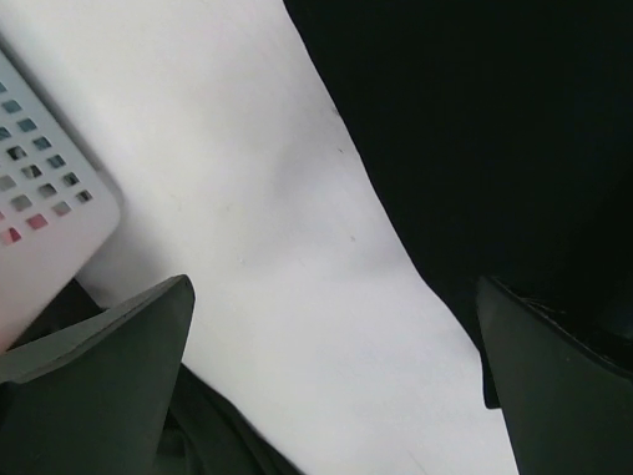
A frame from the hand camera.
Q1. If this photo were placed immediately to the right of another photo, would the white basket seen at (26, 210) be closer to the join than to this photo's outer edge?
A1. yes

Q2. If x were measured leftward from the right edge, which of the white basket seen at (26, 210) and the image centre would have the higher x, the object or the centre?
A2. the object

